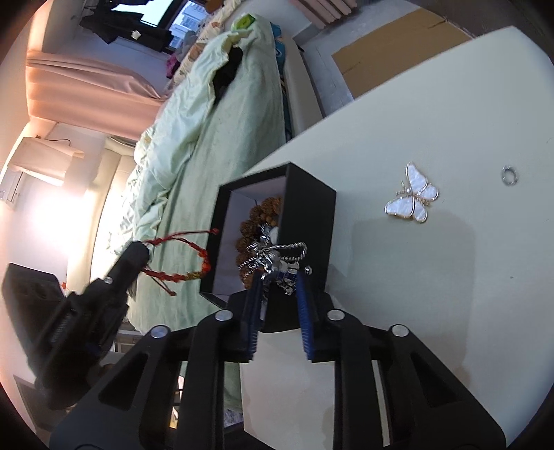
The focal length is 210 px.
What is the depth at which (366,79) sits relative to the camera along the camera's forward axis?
72.5 centimetres

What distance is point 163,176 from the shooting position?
681mm

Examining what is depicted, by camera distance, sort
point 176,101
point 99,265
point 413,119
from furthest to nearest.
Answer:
point 99,265 → point 176,101 → point 413,119

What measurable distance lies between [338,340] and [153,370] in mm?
63

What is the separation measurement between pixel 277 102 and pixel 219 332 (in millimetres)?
563

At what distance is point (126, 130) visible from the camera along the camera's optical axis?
1730mm

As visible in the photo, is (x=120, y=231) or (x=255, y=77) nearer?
(x=255, y=77)

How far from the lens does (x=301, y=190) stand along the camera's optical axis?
152 millimetres

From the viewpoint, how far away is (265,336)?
20.1 centimetres

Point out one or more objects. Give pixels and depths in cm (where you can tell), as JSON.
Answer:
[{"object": "small silver ring", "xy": [509, 174]}, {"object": "white table", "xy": [432, 311], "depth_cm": 10.0}, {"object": "black jewelry box", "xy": [308, 222], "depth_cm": 15.6}, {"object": "white butterfly brooch", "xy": [413, 197], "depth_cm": 12.9}, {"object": "red beaded bracelet", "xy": [180, 273]}]

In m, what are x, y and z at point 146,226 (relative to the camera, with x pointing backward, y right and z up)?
(-0.797, -0.565, -0.018)

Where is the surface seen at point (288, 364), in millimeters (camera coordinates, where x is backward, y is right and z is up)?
(-170, 10, -135)

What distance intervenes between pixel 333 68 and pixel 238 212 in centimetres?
111.3

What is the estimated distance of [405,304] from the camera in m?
0.116

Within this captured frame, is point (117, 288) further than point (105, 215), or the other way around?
point (105, 215)

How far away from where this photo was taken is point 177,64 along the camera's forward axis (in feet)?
5.216

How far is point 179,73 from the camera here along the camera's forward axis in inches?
53.49

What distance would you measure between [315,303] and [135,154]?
1.818 m
